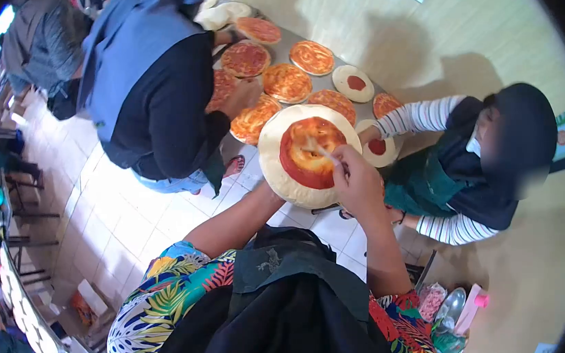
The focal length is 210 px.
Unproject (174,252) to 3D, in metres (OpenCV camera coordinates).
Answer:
(-0.185, 0.128, 0.310)

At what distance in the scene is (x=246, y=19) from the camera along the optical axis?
700mm

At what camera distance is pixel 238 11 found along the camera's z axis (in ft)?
2.549

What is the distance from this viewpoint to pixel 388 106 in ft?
2.764

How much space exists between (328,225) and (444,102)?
1097 millimetres

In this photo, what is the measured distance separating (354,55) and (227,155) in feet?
3.322

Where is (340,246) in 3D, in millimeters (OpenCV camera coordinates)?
(407, 484, 1370)

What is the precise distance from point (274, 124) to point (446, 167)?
49.1 centimetres

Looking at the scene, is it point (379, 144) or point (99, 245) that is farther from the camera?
point (99, 245)

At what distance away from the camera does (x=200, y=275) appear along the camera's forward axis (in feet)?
0.742

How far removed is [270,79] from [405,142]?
68.4 cm

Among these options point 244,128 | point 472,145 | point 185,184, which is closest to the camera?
point 472,145

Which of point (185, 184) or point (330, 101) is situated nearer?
point (185, 184)

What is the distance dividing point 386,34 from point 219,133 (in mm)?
701

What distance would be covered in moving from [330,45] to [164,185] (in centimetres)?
89.2

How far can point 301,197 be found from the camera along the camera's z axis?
0.361 metres

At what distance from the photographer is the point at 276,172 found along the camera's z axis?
0.352 meters

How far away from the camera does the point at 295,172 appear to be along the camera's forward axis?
354 mm

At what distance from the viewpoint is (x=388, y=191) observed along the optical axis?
0.912 meters

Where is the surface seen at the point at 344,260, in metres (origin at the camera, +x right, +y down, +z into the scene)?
(0.443, 0.588, 1.370)

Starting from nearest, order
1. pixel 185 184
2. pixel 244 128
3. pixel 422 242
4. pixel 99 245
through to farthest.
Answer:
1. pixel 185 184
2. pixel 244 128
3. pixel 99 245
4. pixel 422 242

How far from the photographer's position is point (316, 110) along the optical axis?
0.383m

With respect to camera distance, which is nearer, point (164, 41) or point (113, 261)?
point (164, 41)
